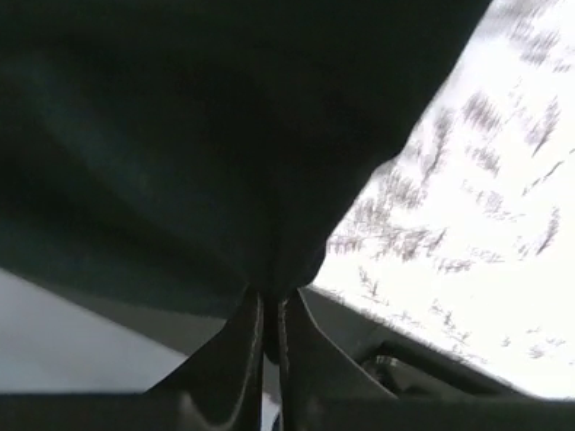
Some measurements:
### Along the viewing direction, how far away is the spot at 495,334?
243 mm.

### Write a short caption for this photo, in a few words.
Gripper holding up dark fabric

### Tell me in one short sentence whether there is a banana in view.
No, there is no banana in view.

### Estimate the camera's range to the spot at 254,383.
83 mm.

### Camera distance of the spot at 86,34?
179 mm.

### Please determine whether the black t-shirt seen at 104,53 is closer to the camera than the spot at 418,252. Reply YES or NO.
YES.

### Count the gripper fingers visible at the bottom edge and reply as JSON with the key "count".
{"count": 2}

